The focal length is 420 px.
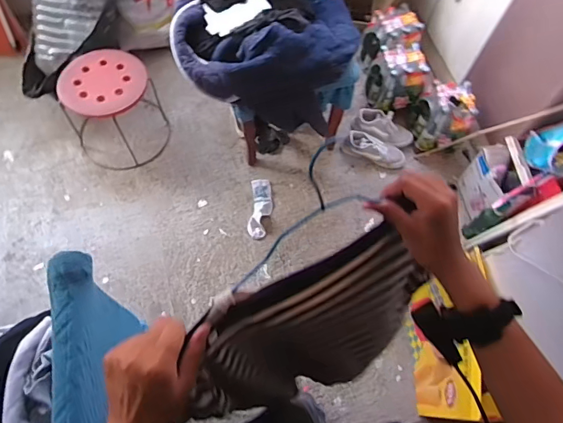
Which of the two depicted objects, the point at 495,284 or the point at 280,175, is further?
the point at 280,175

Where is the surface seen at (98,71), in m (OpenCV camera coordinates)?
(-0.669, -0.512, 1.532)

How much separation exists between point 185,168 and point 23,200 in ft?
2.064

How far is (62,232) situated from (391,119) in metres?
1.392

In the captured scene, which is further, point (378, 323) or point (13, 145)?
point (13, 145)

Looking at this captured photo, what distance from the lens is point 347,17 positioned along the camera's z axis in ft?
4.427

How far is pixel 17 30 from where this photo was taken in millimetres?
1870

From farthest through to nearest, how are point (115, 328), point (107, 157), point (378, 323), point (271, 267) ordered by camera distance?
point (107, 157) → point (271, 267) → point (115, 328) → point (378, 323)

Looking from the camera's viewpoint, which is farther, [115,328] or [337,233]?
[337,233]

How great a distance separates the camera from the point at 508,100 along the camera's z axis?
1.616 m

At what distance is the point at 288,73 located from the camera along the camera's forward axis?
1349mm

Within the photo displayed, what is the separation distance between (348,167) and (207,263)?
0.684 m

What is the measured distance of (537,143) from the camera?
142.0 centimetres

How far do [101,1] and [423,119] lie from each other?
1.351 meters

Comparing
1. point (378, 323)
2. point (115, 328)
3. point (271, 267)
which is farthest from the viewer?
point (271, 267)

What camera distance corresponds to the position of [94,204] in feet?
5.375

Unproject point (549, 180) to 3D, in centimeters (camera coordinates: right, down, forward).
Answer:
(88.4, -10.1, 138.2)

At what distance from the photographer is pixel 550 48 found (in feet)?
4.548

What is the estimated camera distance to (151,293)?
1489 mm

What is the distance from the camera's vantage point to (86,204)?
5.365 ft

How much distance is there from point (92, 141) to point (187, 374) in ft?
5.173

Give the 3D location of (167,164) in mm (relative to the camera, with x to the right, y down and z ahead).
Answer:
(-471, -195, 1727)

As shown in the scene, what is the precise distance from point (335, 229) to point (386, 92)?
613 mm
